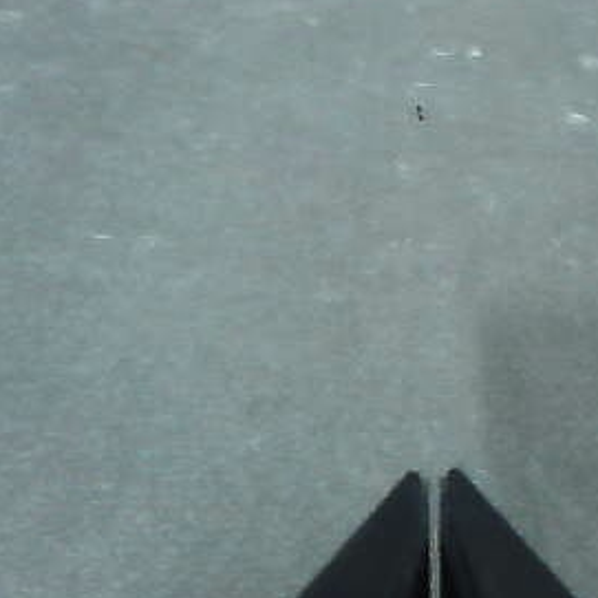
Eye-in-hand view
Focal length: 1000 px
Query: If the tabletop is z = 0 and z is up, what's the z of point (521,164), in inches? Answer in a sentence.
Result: Its height is 0.0 inches.
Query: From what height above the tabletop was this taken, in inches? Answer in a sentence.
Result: The camera is at 8.4 inches.
